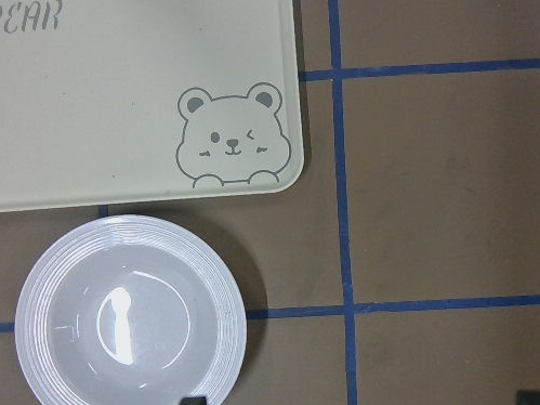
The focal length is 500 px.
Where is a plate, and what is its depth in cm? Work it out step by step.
Location: (132, 326)
Opposite edges: (27, 381), (232, 275)
Span in the image = sqrt((232 - 27)**2 + (381 - 275)**2) = 231 px
True span ~ 22.2 cm
Depth = focal length * true span / span in the image = 500 * 22.2 / 231 = 48.1 cm
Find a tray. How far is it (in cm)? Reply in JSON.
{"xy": [135, 81], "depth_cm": 50.2}
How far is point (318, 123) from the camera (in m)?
0.505
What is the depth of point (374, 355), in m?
0.510
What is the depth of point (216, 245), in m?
0.509
